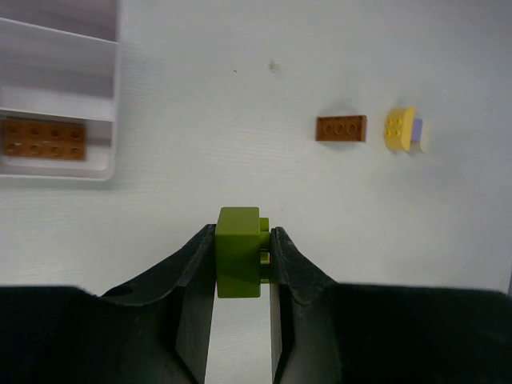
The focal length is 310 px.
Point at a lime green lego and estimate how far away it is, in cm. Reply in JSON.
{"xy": [242, 235], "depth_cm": 12.8}
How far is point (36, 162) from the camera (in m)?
0.28
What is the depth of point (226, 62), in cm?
35.0
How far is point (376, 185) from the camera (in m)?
0.47
